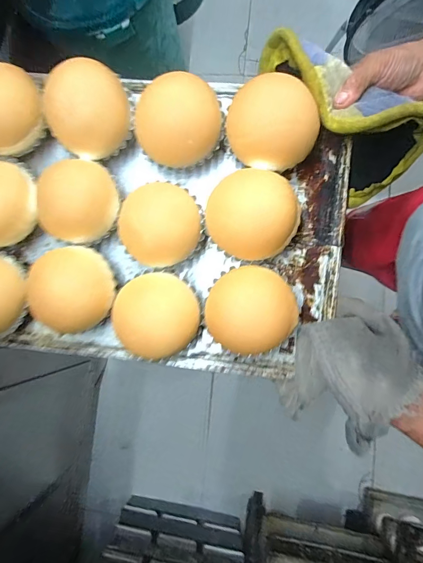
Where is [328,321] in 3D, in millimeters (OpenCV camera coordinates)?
(127, 43, 350)

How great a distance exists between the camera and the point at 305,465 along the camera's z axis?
1.19 meters

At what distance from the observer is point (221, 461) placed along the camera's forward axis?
122.1 centimetres

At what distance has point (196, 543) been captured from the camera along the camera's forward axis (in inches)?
39.19

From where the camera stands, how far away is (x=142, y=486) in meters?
1.19

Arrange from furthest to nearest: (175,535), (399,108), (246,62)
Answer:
(246,62)
(175,535)
(399,108)

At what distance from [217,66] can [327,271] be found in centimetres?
129.5

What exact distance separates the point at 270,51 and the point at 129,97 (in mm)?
165

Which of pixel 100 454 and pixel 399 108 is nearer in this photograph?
pixel 399 108

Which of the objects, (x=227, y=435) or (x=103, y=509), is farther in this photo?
(x=227, y=435)

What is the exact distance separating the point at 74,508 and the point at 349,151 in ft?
4.03

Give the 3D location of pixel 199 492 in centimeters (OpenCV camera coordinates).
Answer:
(-4.4, 77.3, 118.5)

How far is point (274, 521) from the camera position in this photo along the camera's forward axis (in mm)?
918

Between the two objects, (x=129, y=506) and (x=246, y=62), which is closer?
(x=129, y=506)

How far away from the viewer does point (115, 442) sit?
4.016ft

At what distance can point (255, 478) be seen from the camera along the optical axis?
118.6 cm

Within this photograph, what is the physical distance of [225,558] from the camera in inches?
37.52

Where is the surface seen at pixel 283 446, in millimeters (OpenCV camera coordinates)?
(272, 624, 1220)

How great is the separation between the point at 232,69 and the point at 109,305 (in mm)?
1343

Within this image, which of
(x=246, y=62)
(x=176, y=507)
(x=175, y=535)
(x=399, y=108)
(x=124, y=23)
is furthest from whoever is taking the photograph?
(x=246, y=62)

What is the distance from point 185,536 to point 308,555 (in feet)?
1.38

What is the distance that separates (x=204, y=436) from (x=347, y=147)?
1.17 meters

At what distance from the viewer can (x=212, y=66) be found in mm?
1320
